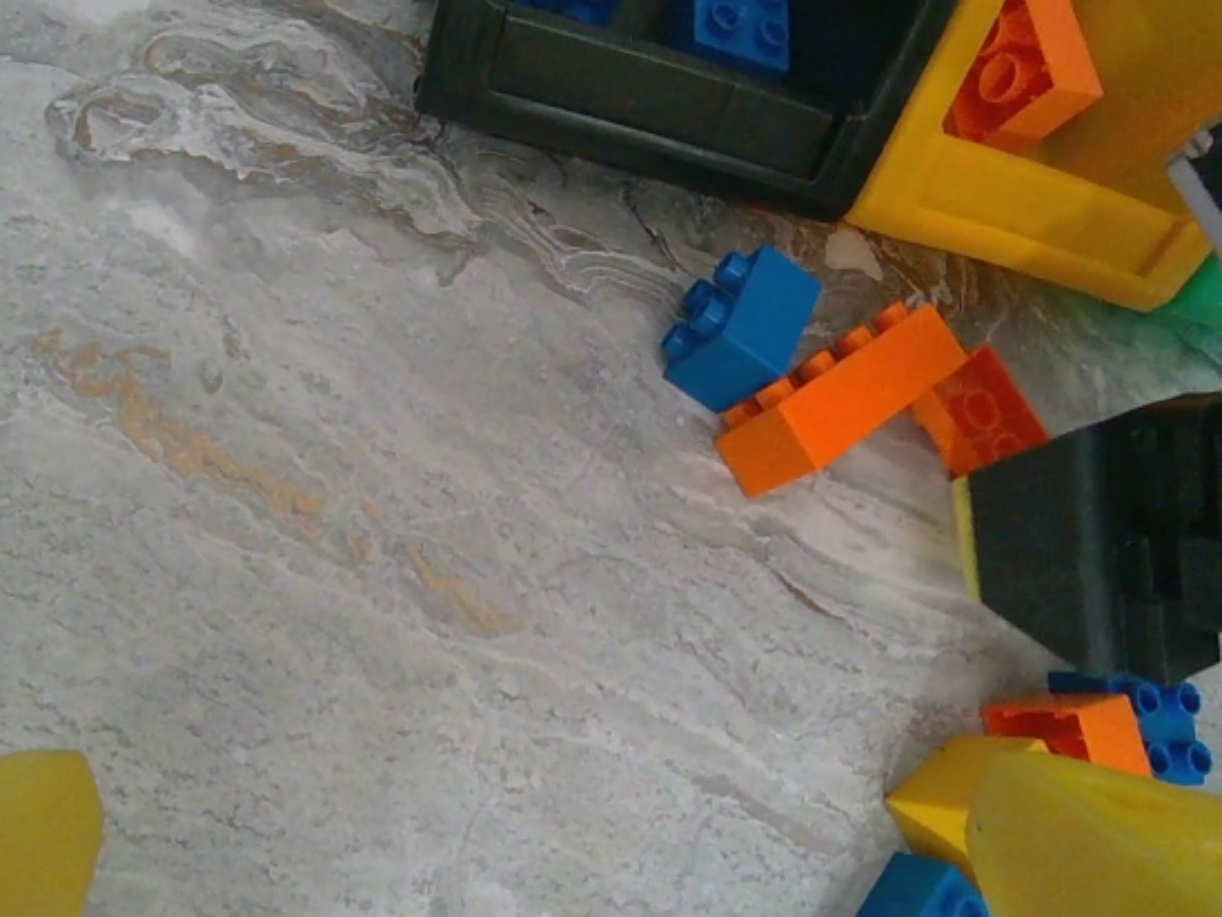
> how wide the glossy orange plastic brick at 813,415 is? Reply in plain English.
The real-world width of the glossy orange plastic brick at 813,415 is close to 1.0in.
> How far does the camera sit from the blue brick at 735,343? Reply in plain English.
The blue brick at 735,343 appears at a camera distance of 8.4in.
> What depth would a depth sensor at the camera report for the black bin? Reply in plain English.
The z-distance from the camera to the black bin is 8.0in.
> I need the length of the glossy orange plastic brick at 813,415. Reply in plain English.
In real life, the glossy orange plastic brick at 813,415 is about 2.7in long.
